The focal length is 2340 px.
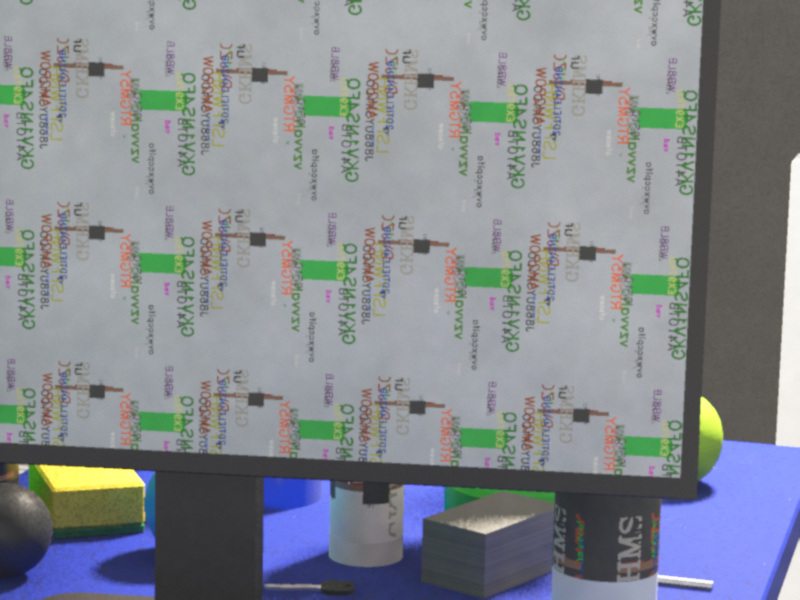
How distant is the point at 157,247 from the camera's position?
122.2cm

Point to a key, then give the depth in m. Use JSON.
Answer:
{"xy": [324, 587], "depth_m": 1.398}

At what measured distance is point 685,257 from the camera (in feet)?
3.909

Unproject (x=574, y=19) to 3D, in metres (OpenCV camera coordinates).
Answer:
(0.087, -0.141, 1.175)

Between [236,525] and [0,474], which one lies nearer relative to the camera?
[236,525]

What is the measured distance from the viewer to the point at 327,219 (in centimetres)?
120.9

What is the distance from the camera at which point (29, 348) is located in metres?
1.240

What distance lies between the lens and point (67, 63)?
3.965ft

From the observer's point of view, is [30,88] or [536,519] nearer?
[30,88]

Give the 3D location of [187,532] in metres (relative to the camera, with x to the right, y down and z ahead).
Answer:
(-0.114, 0.125, 1.260)

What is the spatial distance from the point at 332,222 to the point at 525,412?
140 millimetres

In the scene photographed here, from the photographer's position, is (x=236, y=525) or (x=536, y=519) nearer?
(x=236, y=525)

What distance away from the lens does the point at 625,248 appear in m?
1.194

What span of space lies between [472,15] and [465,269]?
13.0cm

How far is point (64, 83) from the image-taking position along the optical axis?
3.972 ft

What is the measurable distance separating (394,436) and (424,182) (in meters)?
0.135

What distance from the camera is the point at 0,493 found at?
1.394 meters

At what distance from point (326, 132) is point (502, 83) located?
94 millimetres
